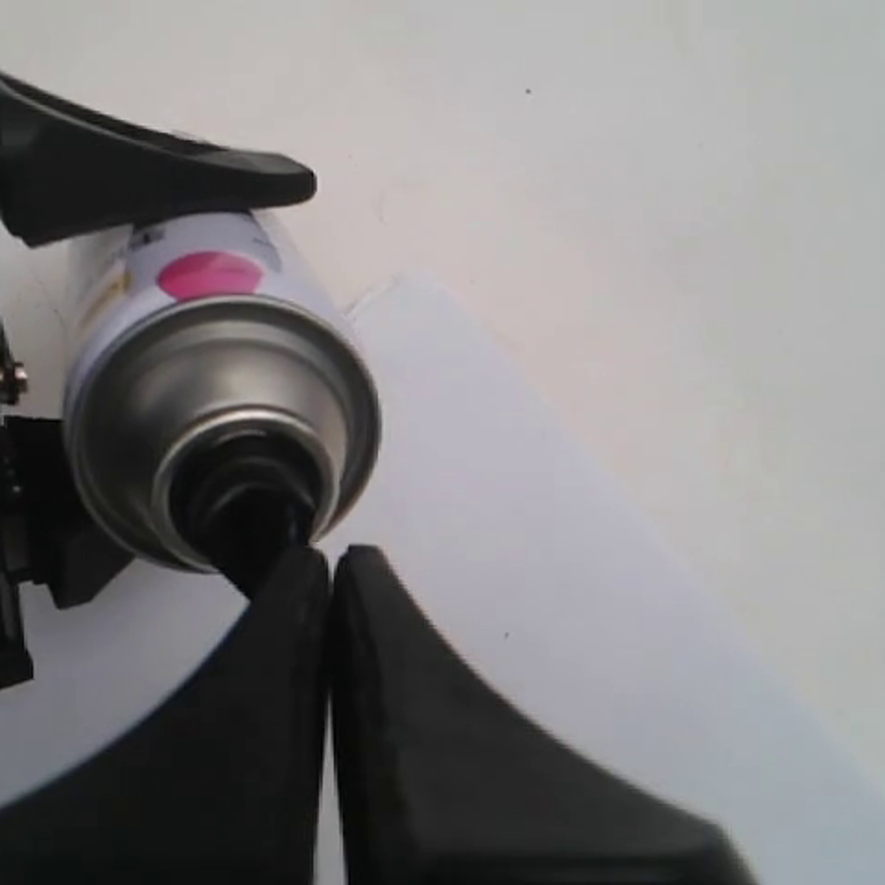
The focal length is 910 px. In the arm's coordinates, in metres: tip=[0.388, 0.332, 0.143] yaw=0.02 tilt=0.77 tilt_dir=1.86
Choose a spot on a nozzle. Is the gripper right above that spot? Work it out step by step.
Nozzle: at (249, 504)
Where the gripper would land: (445, 722)
Error right in the image ≈ -0.016 m
Error up in the image ≈ 0.024 m
Image right, in the arm's axes = (cos(yaw), sin(yaw)) = (cos(0.02), sin(0.02)) = (1.000, 0.020)
Image up, in the arm's axes = (-sin(yaw), cos(yaw)) = (-0.020, 1.000)
Move = error right * image right + error up * image up = -0.016 * (1.000, 0.020) + 0.024 * (-0.020, 1.000) = (-0.016, 0.024) m
New position = tip + move = (0.388, 0.332) + (-0.016, 0.024) = (0.372, 0.356) m
Distance to move = sqrt((-0.016)^2 + 0.024^2) = 0.029 m
Lined up (within 0.02 m)? 0.029 >= 0.02, so no
